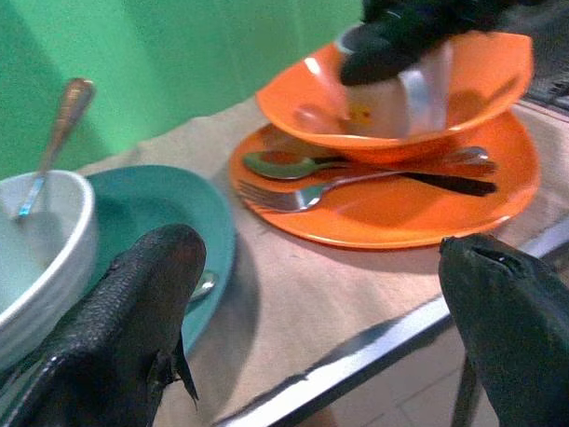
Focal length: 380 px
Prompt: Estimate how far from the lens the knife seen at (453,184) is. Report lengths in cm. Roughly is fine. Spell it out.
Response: twenty-four centimetres

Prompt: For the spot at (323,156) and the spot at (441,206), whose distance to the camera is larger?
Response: the spot at (323,156)

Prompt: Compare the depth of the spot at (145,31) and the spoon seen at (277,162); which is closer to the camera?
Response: the spoon seen at (277,162)

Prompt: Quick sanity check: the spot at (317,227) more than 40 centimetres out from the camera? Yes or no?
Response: no

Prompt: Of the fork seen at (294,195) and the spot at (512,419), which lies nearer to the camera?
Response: the spot at (512,419)

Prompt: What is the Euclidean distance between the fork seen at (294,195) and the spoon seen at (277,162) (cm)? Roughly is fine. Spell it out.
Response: four centimetres

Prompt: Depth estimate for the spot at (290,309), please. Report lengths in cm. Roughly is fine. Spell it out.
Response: twenty-one centimetres

